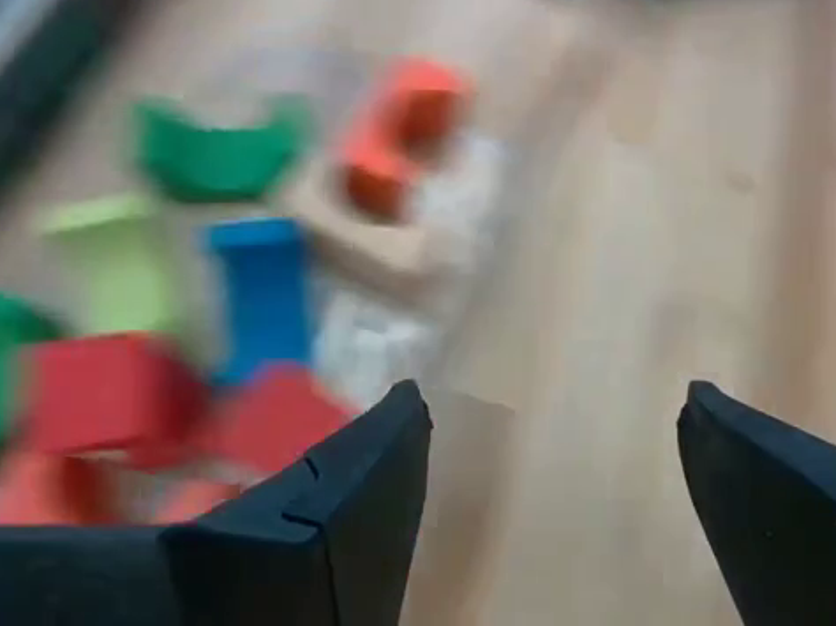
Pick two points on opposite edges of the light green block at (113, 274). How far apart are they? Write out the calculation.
True size ≈ 3.2 cm
Endpoints: (77, 283), (172, 260)
Size in the image = √((172 − 77)² + (283 − 260)²) = 98 px
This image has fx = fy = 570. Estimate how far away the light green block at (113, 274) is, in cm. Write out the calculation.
Distance = focal length × true size / size in the image = 570 × 3.2 / 98 = 18.6 cm
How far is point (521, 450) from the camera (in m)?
0.23
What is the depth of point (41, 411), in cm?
17.0
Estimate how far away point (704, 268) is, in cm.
26.8
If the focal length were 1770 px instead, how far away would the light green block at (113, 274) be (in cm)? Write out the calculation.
Distance = focal length × true size / size in the image = 1770 × 3.2 / 98 = 57.8 cm
